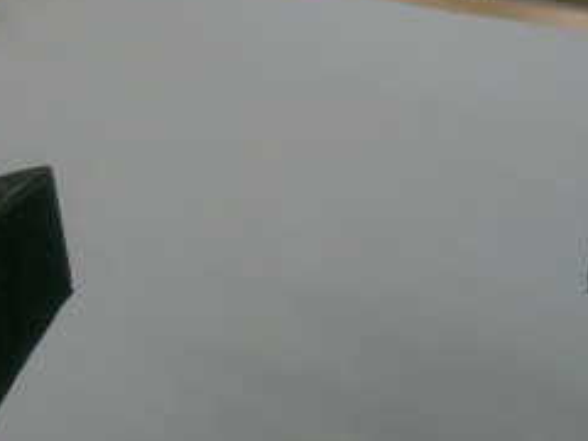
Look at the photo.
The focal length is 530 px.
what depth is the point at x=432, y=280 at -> ~19.0 cm
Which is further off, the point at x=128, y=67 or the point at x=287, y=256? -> the point at x=128, y=67
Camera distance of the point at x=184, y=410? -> ~15.5 cm
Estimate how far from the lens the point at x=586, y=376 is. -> ~16.1 cm
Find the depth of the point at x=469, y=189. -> ~22.8 cm
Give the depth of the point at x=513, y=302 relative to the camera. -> ~18.2 cm
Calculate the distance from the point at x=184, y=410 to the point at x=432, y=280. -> ~9.4 cm
